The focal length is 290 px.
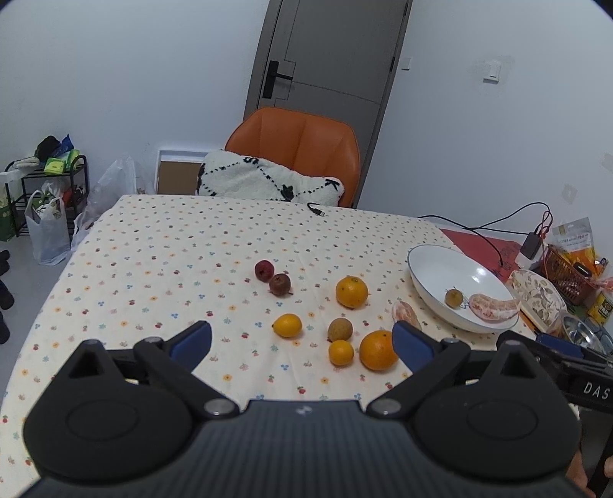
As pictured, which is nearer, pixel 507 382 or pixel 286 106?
pixel 507 382

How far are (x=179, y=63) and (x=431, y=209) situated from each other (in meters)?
1.62

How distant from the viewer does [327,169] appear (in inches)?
38.55

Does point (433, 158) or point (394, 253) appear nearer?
point (394, 253)

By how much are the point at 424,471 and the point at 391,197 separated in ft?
5.79

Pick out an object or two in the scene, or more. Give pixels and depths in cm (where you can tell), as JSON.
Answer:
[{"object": "small brown fruit", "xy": [454, 298], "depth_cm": 37.6}, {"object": "yellow fruit", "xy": [287, 325], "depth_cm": 28.1}, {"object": "rack", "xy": [42, 184]}, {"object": "white plate", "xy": [429, 268], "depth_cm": 44.9}, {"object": "peeled pomelo segment", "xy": [494, 307], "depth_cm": 35.7}, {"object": "white cushion", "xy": [268, 180], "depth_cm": 89.6}]

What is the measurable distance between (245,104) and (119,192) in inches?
35.06

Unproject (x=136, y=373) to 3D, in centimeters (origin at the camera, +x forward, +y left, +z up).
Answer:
(8.2, 5.9, -4.2)

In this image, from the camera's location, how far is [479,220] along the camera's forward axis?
3.436 ft

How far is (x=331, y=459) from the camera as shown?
43 millimetres

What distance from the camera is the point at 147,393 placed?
5.8 centimetres

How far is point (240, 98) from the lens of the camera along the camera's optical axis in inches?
58.51

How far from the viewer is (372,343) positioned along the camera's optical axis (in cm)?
26.9

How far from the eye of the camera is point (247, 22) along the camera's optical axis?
121.3 centimetres

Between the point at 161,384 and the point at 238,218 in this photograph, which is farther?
the point at 238,218

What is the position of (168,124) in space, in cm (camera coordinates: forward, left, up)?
(144.7, 81.3, 78.8)

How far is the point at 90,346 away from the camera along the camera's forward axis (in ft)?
0.25

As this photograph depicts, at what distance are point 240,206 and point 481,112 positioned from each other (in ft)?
3.79
